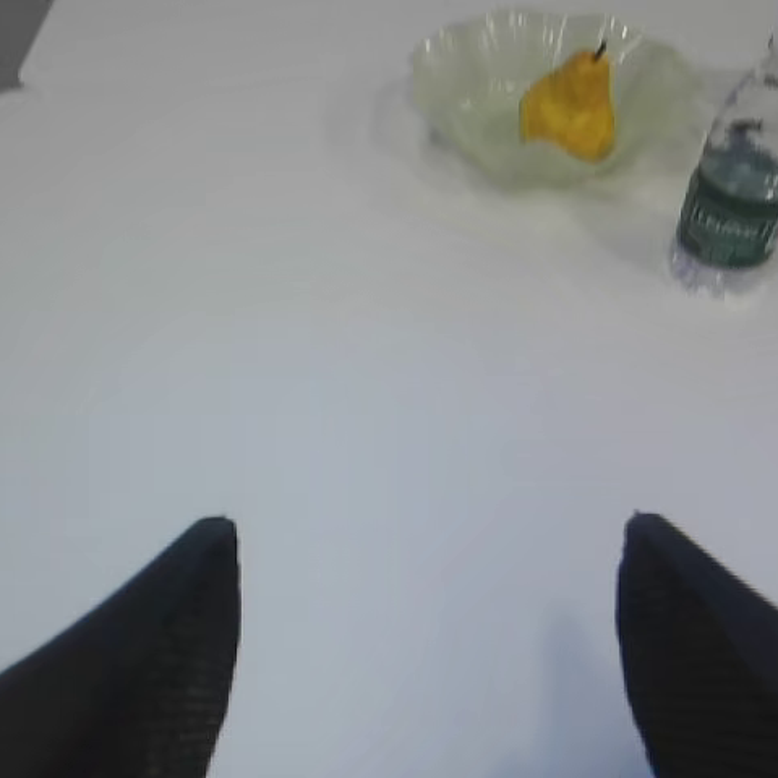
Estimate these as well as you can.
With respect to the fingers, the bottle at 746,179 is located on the right.
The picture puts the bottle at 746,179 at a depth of 43.9 centimetres.
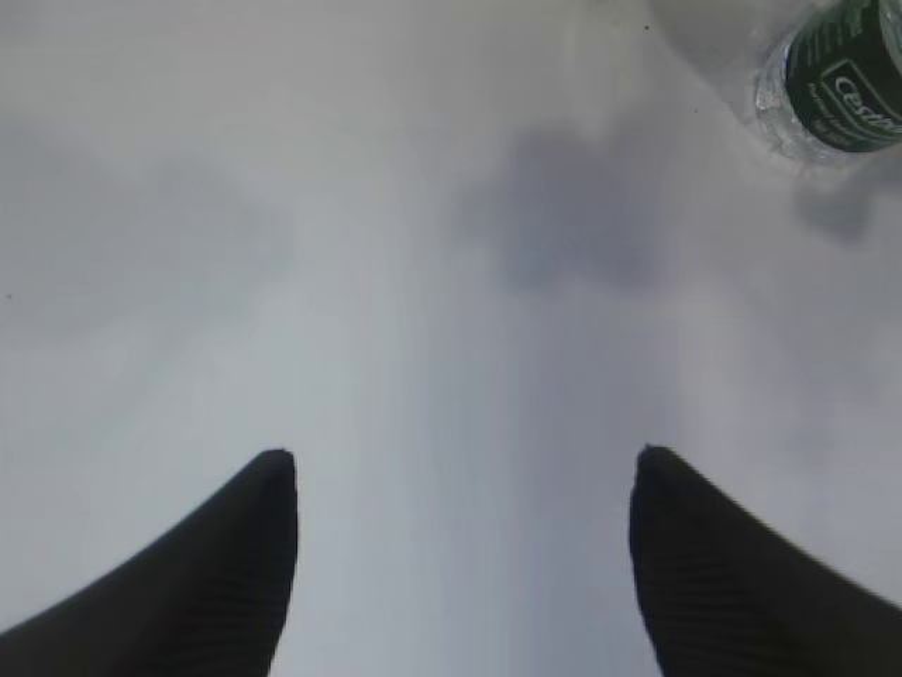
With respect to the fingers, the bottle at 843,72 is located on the right.
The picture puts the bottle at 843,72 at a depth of 24.0 centimetres.
